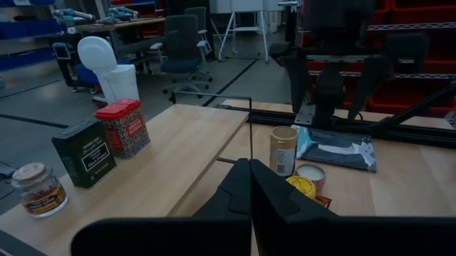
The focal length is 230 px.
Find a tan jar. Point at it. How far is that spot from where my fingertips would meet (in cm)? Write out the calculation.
Where the fingertips would meet: at (251, 170), depth ≈ 11.0 cm
Tan jar: at (283, 150), depth ≈ 47.7 cm
Forward = object depth - fingertip depth = 47.7 - 11.0 = 36.7 cm
Right of the fingertips ≈ 10.0 cm
Down from the fingertips ≈ 2.2 cm
Total distance = √(forward² + right² + down²) = √(36.7² + 10.0² + 2.2²) = 38.1 cm
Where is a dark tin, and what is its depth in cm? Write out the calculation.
Position in the image: (85, 152)
Edge pixels: (73, 126), (100, 178)
Apparent size = √((100 - 73)² + (178 - 126)²) = 59 px
True size ≈ 8.2 cm
Distance from the camera = focal length × true size / apparent size = 230 × 8.2 / 59 = 32.0 cm
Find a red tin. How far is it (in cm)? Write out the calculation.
Position in the image: (125, 127)
Edge pixels: (114, 102), (138, 152)
Apparent size = √((138 - 114)² + (152 - 102)²) = 55 px
True size ≈ 9.0 cm
Distance from the camera = focal length × true size / apparent size = 230 × 9.0 / 55 = 37.6 cm
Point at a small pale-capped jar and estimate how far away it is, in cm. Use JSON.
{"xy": [40, 189], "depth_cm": 26.6}
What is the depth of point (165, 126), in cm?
47.1
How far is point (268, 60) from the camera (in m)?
4.75
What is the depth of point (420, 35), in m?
0.23
